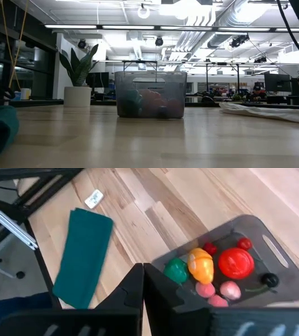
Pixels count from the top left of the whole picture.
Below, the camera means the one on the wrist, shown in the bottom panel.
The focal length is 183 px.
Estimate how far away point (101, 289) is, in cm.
43.9
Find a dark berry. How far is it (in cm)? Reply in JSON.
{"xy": [269, 280], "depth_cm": 30.7}
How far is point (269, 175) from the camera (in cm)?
35.1
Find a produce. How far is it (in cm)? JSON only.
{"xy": [207, 270], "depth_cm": 31.7}
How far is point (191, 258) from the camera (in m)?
0.333
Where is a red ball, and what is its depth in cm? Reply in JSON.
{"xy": [236, 262], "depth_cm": 30.7}
